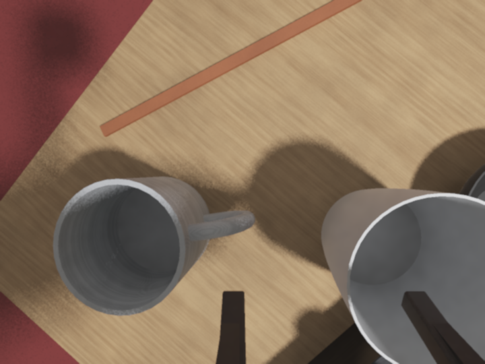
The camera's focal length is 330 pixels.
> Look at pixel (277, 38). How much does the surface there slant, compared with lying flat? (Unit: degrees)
Roughly 0°.
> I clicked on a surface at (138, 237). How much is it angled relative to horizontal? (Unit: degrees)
Roughly 0°.
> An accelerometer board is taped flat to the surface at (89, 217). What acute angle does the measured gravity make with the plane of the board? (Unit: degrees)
Roughly 0°.
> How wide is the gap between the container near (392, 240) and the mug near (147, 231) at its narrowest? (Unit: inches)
Roughly 1.8 inches.
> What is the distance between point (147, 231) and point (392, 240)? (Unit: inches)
Roughly 7.1 inches.
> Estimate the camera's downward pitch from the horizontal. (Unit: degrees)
Roughly 84°.
